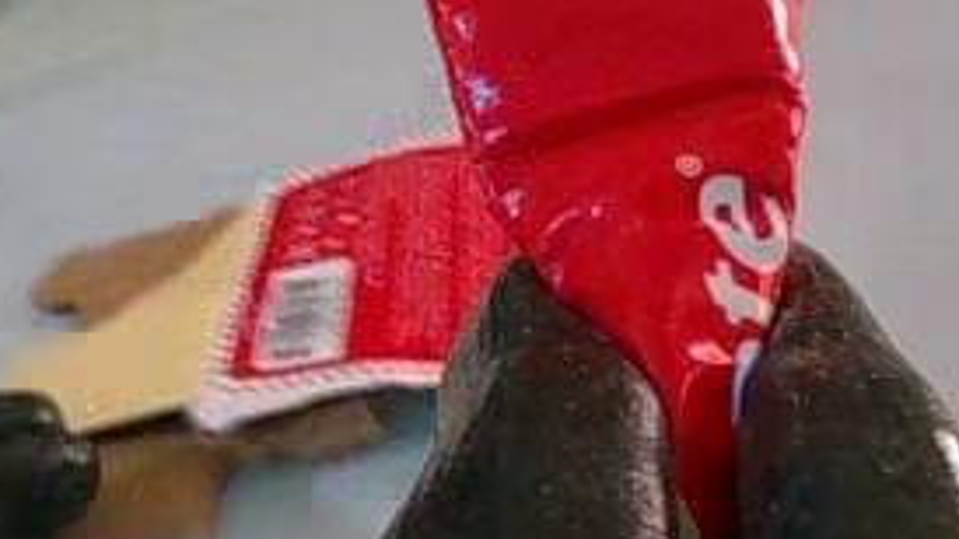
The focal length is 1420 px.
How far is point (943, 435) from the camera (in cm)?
7.0
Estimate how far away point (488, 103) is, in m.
0.096
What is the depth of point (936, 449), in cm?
6.8
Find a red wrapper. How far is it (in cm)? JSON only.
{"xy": [624, 50], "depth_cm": 9.6}
